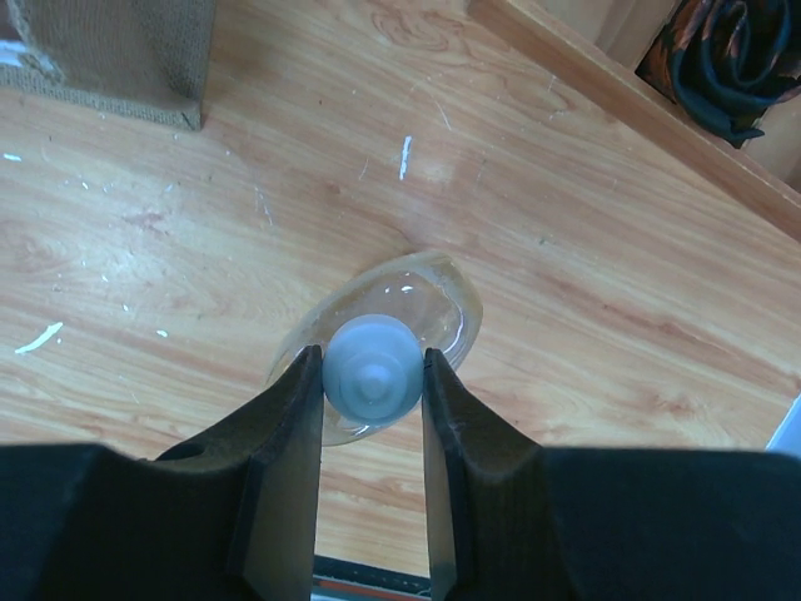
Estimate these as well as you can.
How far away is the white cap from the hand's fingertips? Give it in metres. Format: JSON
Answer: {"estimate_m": 0.016}
